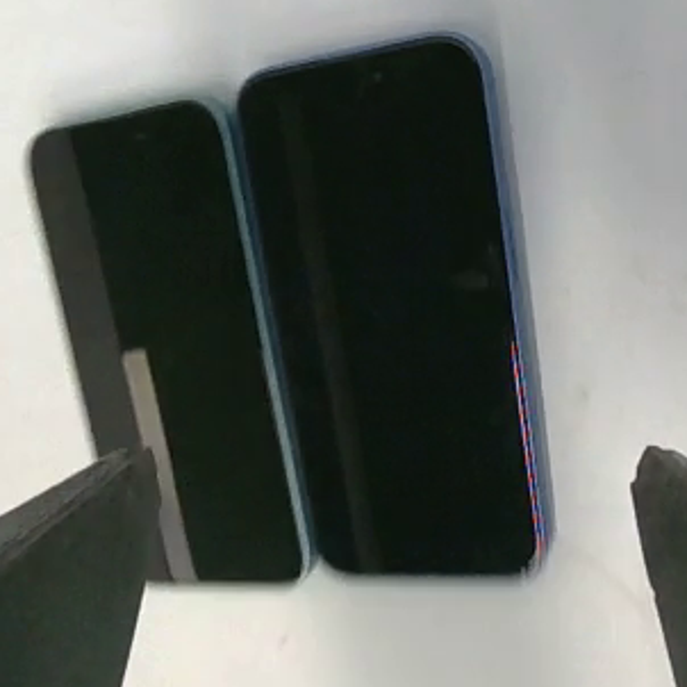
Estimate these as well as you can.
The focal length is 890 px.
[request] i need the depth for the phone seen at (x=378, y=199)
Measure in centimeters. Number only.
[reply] 23.0
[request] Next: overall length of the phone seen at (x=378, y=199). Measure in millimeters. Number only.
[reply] 141
